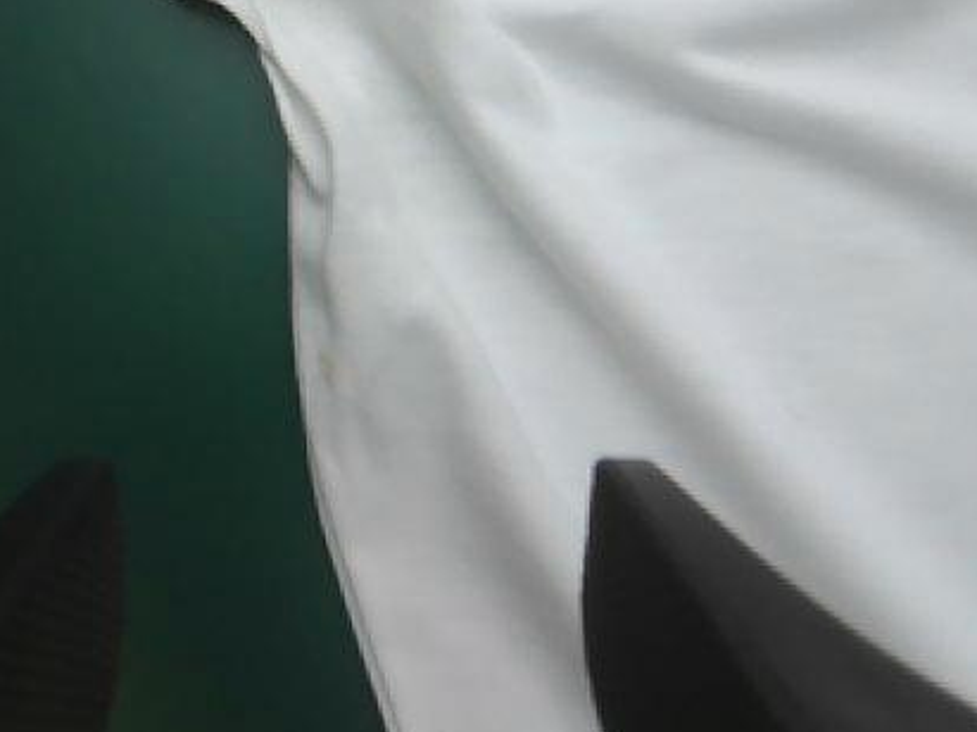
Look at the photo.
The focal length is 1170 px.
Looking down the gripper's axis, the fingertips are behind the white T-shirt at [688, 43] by 112 millimetres.
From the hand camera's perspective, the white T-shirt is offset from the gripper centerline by 28 millimetres up.
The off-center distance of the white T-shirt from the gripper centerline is 61 millimetres right.
